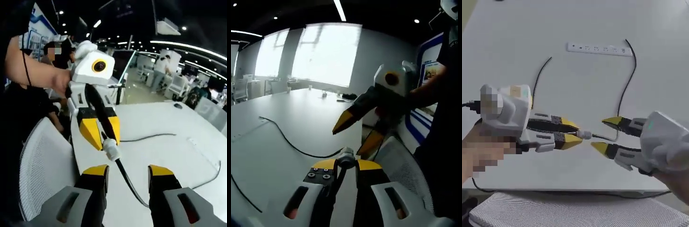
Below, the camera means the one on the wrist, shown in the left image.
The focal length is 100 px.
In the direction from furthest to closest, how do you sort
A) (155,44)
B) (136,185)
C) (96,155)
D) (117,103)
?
(155,44), (117,103), (96,155), (136,185)

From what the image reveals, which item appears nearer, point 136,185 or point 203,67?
point 136,185

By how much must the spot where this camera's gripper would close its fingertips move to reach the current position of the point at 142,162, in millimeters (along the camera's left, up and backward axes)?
(-89, -119, -214)

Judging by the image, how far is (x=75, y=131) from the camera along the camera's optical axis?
0.435m

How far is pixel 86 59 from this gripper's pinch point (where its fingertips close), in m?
0.167

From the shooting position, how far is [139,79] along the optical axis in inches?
192.08

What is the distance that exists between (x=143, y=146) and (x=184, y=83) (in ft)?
9.381

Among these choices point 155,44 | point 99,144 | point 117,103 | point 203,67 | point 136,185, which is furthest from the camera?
point 155,44

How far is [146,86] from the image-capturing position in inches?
167.72

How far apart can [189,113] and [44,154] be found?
3.608 ft

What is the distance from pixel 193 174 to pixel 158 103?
70.0 centimetres

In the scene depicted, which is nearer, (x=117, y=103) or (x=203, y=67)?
(x=117, y=103)

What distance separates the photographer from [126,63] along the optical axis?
1.856 feet

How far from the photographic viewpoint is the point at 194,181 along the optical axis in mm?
235

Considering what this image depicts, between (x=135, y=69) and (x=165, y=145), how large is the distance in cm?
533.6

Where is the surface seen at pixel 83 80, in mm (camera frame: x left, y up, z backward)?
(55, 59, -170)

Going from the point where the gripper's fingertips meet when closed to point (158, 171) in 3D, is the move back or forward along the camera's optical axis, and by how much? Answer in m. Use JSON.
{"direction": "back", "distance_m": 0.043}

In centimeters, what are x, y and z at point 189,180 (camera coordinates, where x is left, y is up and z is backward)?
(-29.7, -27.0, -24.5)

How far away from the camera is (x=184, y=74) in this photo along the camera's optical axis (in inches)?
104.17

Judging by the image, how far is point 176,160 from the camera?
34.0cm

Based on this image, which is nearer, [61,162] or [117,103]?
[61,162]

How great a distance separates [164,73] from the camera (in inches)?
117.62

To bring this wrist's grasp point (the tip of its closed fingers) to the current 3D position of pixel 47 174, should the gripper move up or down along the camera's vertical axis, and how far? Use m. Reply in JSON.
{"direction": "down", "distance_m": 0.087}

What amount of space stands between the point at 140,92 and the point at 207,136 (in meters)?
3.030

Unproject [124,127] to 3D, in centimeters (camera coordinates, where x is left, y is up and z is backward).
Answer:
(-5.4, -7.1, -50.4)

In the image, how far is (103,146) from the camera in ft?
0.438

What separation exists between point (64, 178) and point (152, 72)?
15.074 feet
